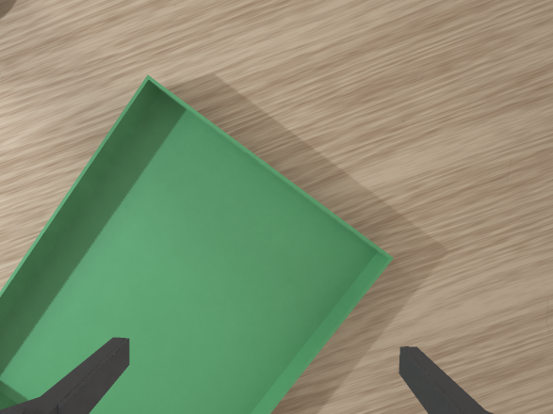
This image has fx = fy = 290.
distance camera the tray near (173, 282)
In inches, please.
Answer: ~10.2in
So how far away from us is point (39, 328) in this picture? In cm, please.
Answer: ~26.0cm
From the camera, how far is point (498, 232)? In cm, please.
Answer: ~26.1cm
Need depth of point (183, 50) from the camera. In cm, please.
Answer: ~24.9cm
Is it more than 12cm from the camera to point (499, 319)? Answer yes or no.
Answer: Yes
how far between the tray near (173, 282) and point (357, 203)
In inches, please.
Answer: ~7.0in
